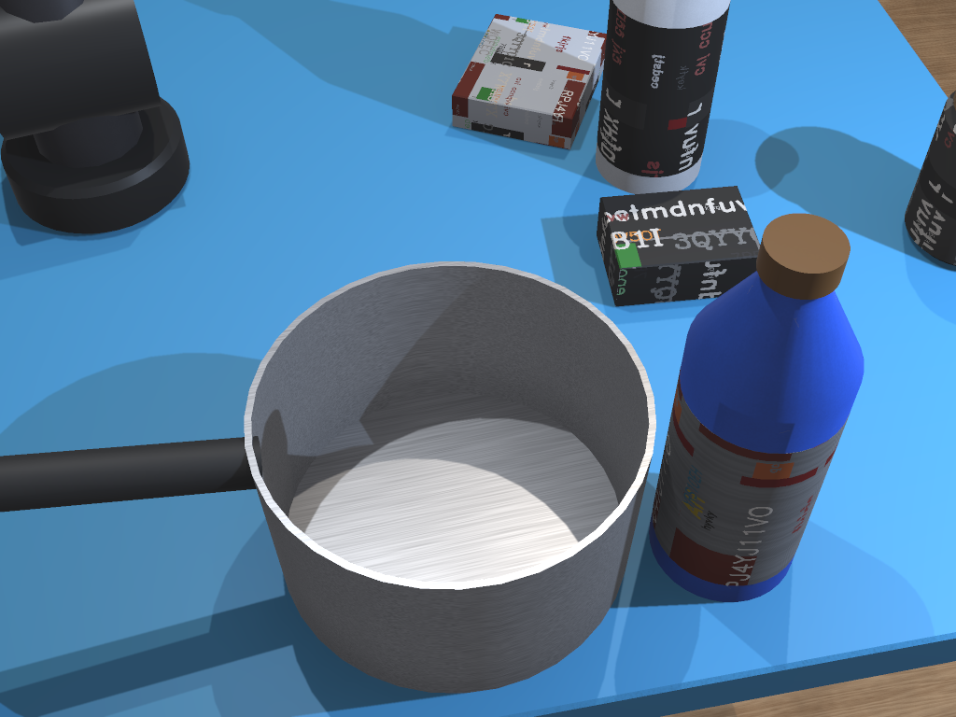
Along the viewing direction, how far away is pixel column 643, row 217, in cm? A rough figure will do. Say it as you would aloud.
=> sixty-six centimetres
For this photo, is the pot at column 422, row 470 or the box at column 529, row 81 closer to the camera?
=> the pot
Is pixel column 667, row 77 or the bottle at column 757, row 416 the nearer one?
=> the bottle at column 757, row 416
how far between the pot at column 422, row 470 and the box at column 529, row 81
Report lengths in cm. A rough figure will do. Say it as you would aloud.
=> twenty-nine centimetres
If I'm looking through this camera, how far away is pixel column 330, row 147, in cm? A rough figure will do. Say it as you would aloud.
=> seventy-four centimetres
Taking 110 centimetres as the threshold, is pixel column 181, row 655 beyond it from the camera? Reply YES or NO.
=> NO
